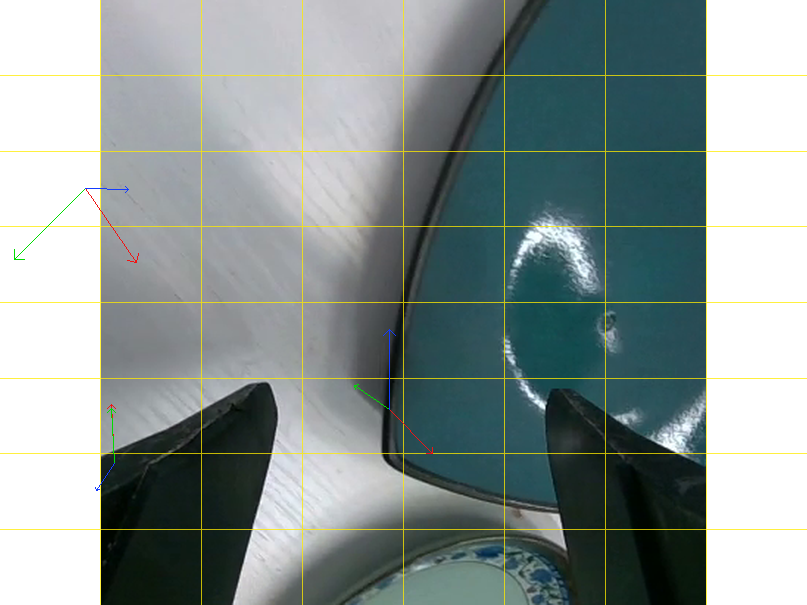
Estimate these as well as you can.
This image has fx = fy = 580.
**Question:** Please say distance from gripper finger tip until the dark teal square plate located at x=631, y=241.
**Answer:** 99 millimeters

